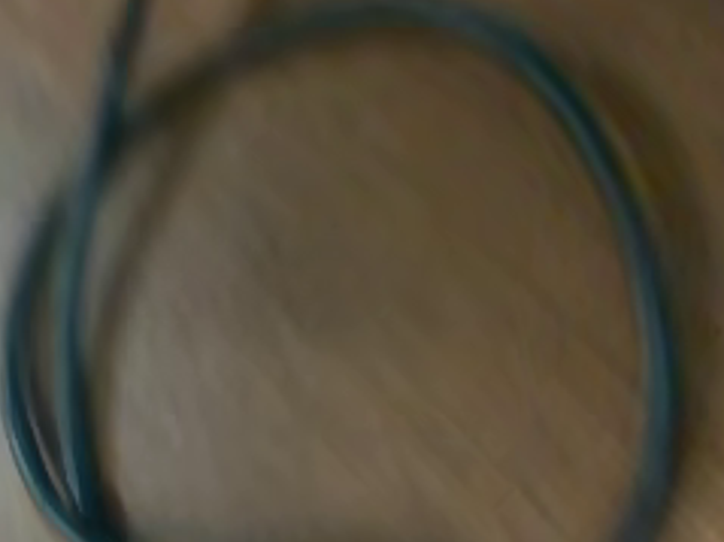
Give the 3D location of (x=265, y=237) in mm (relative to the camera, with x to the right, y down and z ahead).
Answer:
(-20, -7, 200)

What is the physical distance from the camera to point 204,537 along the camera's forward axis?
0.600 feet

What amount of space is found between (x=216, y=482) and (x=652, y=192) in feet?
0.306

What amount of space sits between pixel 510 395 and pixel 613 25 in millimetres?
72

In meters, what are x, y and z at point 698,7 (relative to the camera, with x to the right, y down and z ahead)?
(0.058, -0.046, 0.200)

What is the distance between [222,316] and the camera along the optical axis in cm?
19.6

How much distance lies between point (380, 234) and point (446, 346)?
0.026m

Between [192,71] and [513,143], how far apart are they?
0.224 ft

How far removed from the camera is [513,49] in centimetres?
20.4

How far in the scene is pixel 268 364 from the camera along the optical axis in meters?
0.192

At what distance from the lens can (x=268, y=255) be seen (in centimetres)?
19.9

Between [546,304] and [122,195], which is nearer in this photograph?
[546,304]

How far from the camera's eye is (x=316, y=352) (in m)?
0.191

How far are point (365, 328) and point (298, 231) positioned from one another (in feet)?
0.079

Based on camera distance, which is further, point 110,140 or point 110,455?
point 110,140

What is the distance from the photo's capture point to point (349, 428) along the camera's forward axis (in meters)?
0.186

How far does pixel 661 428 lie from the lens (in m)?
0.177

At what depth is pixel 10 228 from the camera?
211 millimetres

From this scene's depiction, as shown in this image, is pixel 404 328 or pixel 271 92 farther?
pixel 271 92

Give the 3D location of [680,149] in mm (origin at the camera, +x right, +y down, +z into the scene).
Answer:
(53, -20, 193)

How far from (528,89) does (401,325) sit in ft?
0.165
